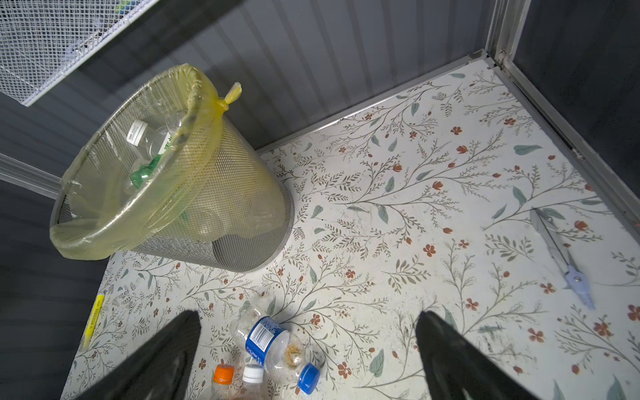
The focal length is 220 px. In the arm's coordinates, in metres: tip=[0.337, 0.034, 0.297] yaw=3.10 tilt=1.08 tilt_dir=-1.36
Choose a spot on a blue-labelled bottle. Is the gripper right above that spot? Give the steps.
Blue-labelled bottle: at (274, 346)
Spot straight below the gripper: (395, 340)
Error right in the picture ≈ -0.164 m
Error up in the picture ≈ -0.008 m
Picture right, in the arm's axes = (cos(yaw), sin(yaw)) = (cos(3.10), sin(3.10)) = (-0.999, 0.042)
Picture up, in the arm's axes = (-sin(yaw), cos(yaw)) = (-0.042, -0.999)
Move = error right · picture right + error up · picture up = -0.164 · (-0.999, 0.042) + (-0.008) · (-0.042, -0.999) = (0.164, 0.001) m
New position = tip + move = (0.337, 0.034) + (0.164, 0.001) = (0.501, 0.035) m
Distance to move = √(0.164² + 0.001²) = 0.164 m
Lined up (within 0.02 m)? 0.164 ≥ 0.02, so no
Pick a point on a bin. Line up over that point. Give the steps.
Bin: at (166, 193)
Spot straight below the gripper: (395, 340)
Error right in the picture ≈ -0.176 m
Error up in the picture ≈ 0.119 m
Picture right, in the arm's axes = (cos(yaw), sin(yaw)) = (cos(3.10), sin(3.10)) = (-0.999, 0.042)
Picture up, in the arm's axes = (-sin(yaw), cos(yaw)) = (-0.042, -0.999)
Move = error right · picture right + error up · picture up = -0.176 · (-0.999, 0.042) + 0.119 · (-0.042, -0.999) = (0.171, -0.126) m
New position = tip + move = (0.337, 0.034) + (0.171, -0.126) = (0.508, -0.092) m
Distance to move = √(0.171² + (-0.126)²) = 0.212 m
Lined up before the move (within 0.02 m)? 0.212 ≥ 0.02, so no
